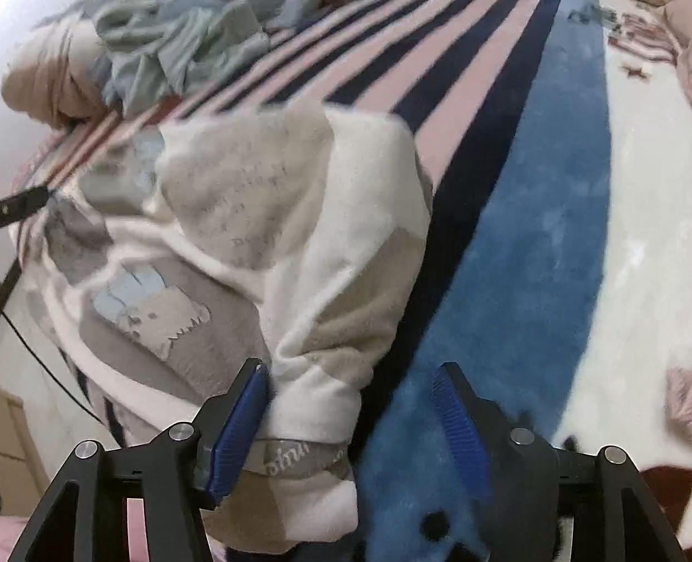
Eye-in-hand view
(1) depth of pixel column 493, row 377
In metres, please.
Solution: Around 0.120 m.
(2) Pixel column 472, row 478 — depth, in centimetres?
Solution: Pixel column 472, row 478 sits about 7.1 cm away.
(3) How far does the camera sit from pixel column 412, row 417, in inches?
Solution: About 4.8 in.
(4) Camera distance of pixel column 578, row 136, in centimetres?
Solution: Somewhere near 17.0 cm.
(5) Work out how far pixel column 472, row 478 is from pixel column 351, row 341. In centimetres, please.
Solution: 6.2 cm or so.
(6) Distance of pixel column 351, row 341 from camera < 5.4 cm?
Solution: no
